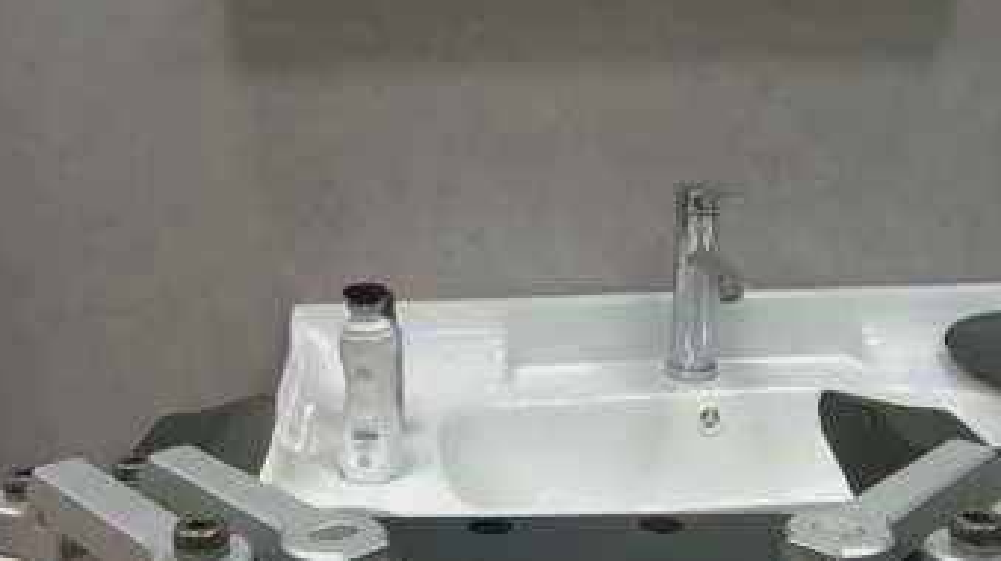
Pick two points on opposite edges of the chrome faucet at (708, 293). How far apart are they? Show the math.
Actual size ≈ 19.4 cm
Edges: (703, 380), (714, 189)
Size in pixels = √((714 - 703)² + (380 - 189)²) = 191 px
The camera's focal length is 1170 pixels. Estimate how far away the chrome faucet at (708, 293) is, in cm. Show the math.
Distance from the camera = focal length · actual size / size in pixels = 1170 · 19.4 / 191 = 118.8 cm
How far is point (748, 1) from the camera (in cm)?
121.6
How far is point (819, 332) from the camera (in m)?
1.219
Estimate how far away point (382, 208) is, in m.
1.190
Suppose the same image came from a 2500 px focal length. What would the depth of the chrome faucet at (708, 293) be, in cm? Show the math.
Distance from the camera = focal length · actual size / size in pixels = 2500 · 19.4 / 191 = 253.9 cm
